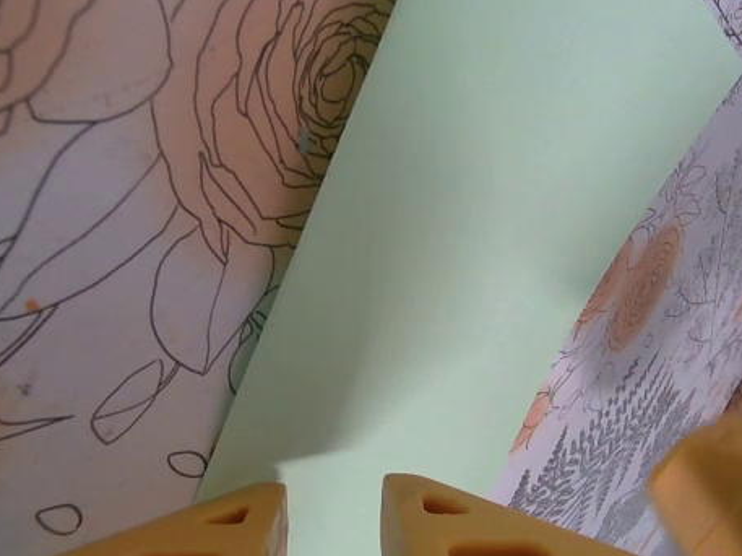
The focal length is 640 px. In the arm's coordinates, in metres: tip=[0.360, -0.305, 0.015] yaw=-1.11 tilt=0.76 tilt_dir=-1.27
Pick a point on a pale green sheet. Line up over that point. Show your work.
Pale green sheet: at (551, 65)
Going straight down, the gripper lands at: (306, 485)
Error right in the picture ≈ 0.048 m
Error up in the picture ≈ 0.054 m
Picture right, in the arm's axes = (cos(yaw), sin(yaw)) = (cos(-1.11), sin(-1.11)) = (0.445, -0.896)
Picture up, in the arm's axes = (-sin(yaw), cos(yaw)) = (0.896, 0.445)
Move = error right × picture right + error up × picture up = 0.048 × (0.445, -0.896) + 0.054 × (0.896, 0.445) = (0.070, -0.019) m
Target = tip + move = (0.360, -0.305) + (0.070, -0.019) = (0.430, -0.324) m
Distance to move = √(0.070² + (-0.019)²) = 0.073 m
Already lined up (within 0.02 m)? 0.073 ≥ 0.02, so no
